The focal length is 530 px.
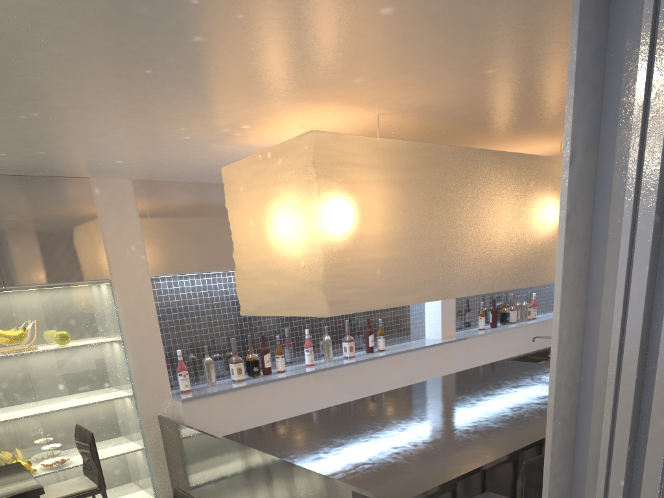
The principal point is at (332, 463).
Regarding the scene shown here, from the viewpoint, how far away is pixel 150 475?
2.22m

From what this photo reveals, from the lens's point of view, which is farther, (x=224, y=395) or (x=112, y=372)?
(x=224, y=395)

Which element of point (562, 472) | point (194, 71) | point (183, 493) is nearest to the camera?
point (562, 472)

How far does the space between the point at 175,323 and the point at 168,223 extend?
40 centimetres

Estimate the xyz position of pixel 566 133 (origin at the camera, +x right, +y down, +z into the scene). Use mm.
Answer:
(282, -397, 642)

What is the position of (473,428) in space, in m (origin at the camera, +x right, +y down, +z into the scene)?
(0.43, -0.11, 1.63)

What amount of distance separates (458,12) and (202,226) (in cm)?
150

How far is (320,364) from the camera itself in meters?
2.68

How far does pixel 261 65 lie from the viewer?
99 centimetres

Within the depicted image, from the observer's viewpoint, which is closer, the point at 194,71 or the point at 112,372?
the point at 194,71

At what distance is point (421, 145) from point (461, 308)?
6.88 ft

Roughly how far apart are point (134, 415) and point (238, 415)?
0.43 meters

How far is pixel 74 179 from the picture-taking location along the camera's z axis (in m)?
1.82

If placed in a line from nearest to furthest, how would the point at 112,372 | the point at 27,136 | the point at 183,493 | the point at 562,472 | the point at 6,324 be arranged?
the point at 562,472 < the point at 183,493 < the point at 27,136 < the point at 6,324 < the point at 112,372

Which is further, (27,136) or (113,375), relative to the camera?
(113,375)

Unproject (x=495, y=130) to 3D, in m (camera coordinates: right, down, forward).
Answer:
(0.51, -1.03, 1.65)

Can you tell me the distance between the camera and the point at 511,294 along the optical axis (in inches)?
148

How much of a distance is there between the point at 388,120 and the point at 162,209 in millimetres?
990

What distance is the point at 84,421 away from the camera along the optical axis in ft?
6.59

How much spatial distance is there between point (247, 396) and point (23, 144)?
1181mm

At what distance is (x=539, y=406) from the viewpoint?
1816 mm

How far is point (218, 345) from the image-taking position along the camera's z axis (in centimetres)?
243

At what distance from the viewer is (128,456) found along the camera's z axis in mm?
2140
